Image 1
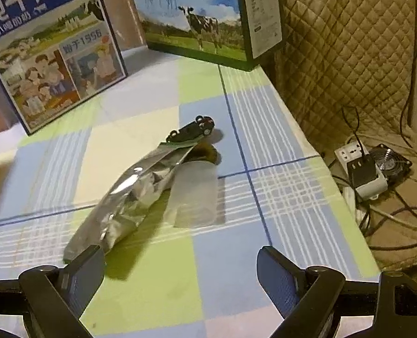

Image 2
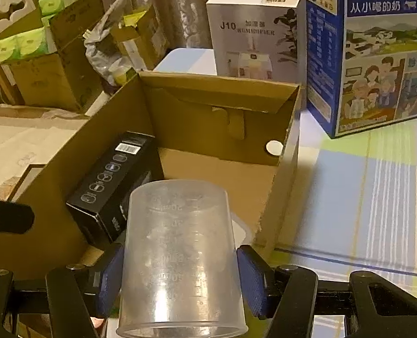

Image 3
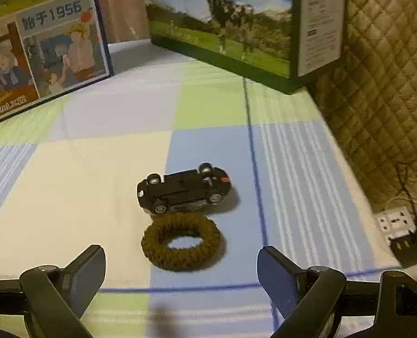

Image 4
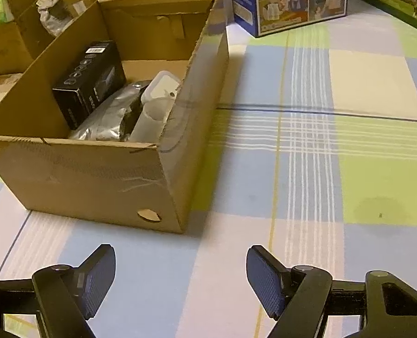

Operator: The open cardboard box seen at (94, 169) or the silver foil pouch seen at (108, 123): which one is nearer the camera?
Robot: open cardboard box
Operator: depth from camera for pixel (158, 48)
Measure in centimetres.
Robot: 56.7
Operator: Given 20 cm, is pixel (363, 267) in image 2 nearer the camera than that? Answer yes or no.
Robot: No
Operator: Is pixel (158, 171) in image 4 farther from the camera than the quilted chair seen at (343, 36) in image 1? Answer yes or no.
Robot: No
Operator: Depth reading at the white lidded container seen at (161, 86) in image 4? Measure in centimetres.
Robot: 44.6
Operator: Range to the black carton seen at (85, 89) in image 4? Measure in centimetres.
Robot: 43.3
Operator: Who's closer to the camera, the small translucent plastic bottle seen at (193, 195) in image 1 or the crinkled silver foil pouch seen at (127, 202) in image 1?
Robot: crinkled silver foil pouch
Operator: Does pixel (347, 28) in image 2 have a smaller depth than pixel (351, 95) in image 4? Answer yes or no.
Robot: Yes
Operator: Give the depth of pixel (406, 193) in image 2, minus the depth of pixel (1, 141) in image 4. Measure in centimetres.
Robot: 10.6
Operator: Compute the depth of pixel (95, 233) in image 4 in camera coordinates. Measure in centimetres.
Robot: 36.4
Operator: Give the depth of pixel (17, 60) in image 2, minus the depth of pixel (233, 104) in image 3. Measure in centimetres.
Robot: 68.1
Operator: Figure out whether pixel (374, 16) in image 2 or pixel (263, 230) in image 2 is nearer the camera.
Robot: pixel (263, 230) in image 2
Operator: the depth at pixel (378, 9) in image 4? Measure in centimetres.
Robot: 65.1
